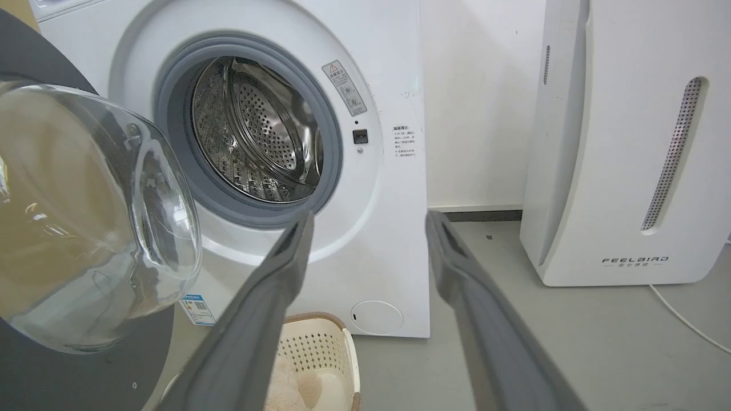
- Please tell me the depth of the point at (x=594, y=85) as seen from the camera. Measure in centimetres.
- 47.1 centimetres from the camera.
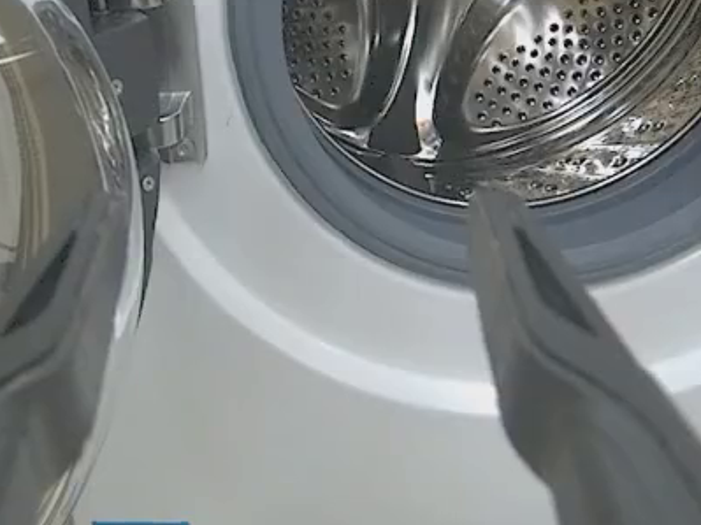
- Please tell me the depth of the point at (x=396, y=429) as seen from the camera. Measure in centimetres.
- 56.0 centimetres from the camera.
